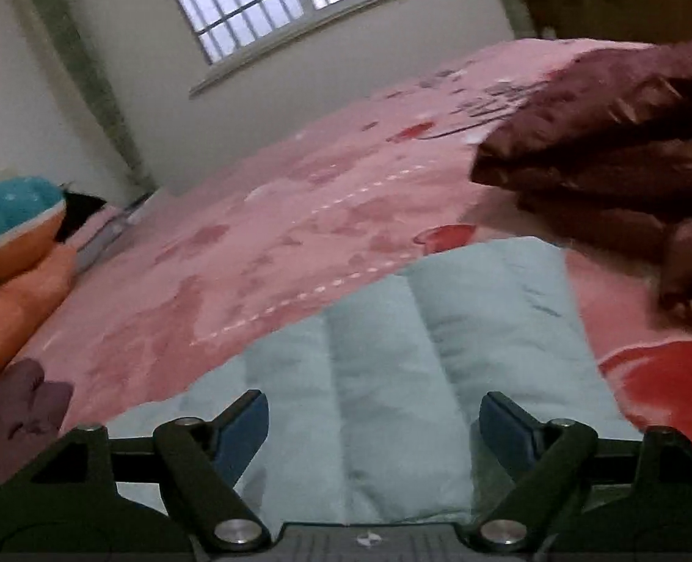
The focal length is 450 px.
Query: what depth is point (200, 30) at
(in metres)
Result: It's roughly 2.246 metres from the lens.
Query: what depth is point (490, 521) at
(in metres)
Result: It's roughly 0.058 metres from the lens.
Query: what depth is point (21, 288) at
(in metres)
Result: It's roughly 0.993 metres from the lens.
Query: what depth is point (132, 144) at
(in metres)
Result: It's roughly 2.359 metres from the lens.
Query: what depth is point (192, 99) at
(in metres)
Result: It's roughly 2.325 metres from the lens.
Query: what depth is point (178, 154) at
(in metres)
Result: It's roughly 2.459 metres from the lens.
